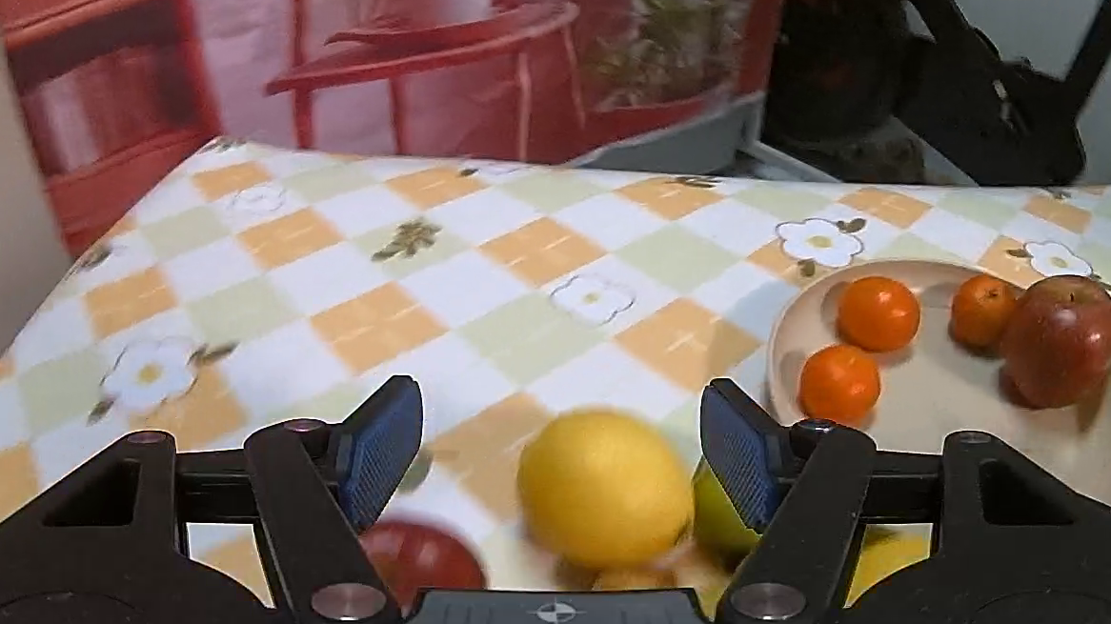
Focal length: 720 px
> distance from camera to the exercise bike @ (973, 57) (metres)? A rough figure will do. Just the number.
0.95
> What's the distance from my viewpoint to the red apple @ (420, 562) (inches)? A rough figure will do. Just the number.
7
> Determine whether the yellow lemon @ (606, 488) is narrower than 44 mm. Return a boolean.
false
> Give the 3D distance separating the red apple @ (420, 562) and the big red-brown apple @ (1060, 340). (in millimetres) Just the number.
286
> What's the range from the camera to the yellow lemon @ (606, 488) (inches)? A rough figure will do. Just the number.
9
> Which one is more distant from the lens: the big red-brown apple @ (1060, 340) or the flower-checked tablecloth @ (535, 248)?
flower-checked tablecloth
